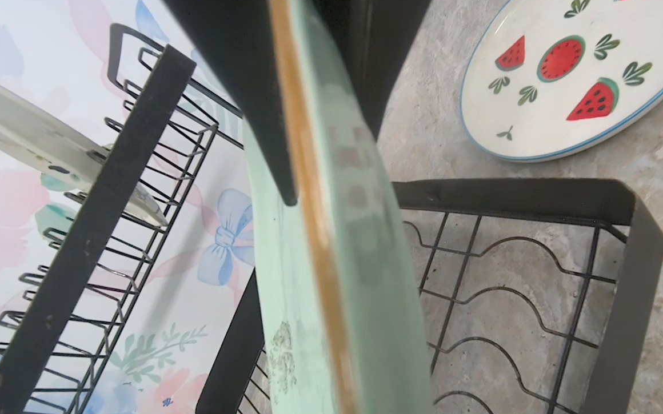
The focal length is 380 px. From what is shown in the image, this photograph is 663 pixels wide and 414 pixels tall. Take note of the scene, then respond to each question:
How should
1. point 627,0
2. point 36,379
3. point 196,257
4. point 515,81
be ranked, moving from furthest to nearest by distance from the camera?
point 196,257, point 515,81, point 627,0, point 36,379

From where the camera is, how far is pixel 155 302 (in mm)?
591

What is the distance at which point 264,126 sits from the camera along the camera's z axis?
8.9 cm

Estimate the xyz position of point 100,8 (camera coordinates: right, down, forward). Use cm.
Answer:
(-28.9, -23.6, 56.3)

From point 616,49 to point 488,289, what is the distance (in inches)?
7.59

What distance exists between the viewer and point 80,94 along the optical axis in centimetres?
55.4

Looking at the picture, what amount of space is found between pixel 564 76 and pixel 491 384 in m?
0.23

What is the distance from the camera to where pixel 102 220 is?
229mm

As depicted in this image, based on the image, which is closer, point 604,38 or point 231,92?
point 231,92

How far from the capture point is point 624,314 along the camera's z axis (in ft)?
0.51

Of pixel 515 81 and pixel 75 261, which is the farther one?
pixel 515 81

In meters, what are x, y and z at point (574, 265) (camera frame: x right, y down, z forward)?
(0.161, 0.036, 0.230)

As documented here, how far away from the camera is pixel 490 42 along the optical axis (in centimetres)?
37.9

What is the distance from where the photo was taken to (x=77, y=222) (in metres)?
0.23

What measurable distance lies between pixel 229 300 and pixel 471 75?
0.47 m

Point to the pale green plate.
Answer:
(324,298)

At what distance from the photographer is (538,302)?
238 millimetres

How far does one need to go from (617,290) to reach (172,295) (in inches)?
22.80
